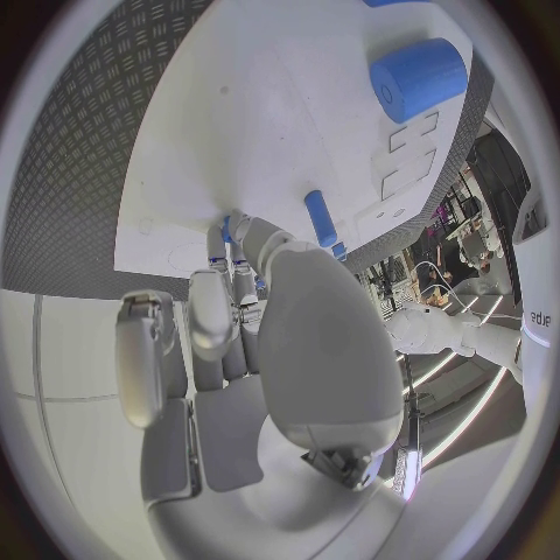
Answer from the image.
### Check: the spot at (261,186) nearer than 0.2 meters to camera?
Yes

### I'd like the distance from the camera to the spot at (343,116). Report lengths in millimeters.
Around 77 millimeters

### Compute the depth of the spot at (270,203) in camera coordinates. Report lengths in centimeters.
Around 13.6 centimeters

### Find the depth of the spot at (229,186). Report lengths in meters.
Around 0.106 meters

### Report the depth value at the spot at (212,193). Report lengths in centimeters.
Around 10.7 centimeters

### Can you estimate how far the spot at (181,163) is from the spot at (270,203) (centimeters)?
Around 7.9 centimeters

